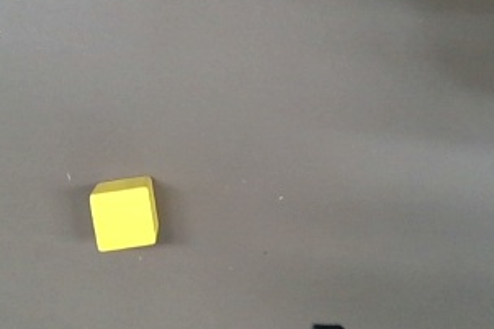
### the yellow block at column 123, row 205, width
Roughly 5.4 centimeters

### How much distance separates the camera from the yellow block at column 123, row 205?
Roughly 52.6 centimeters

